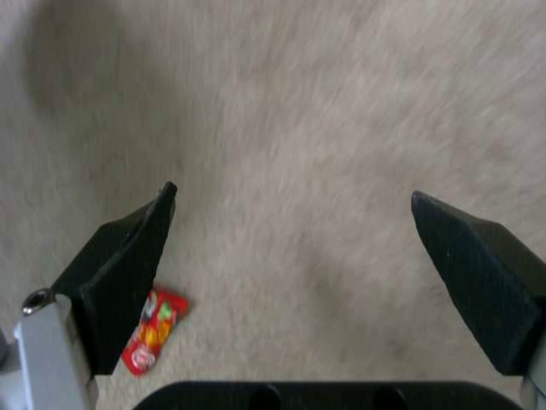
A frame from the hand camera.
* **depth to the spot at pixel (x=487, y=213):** 16.8 cm
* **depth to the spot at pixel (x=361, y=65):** 19.9 cm
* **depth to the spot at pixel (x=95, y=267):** 7.5 cm
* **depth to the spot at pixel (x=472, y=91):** 17.8 cm
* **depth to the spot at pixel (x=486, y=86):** 17.7 cm
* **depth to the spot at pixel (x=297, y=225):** 19.7 cm
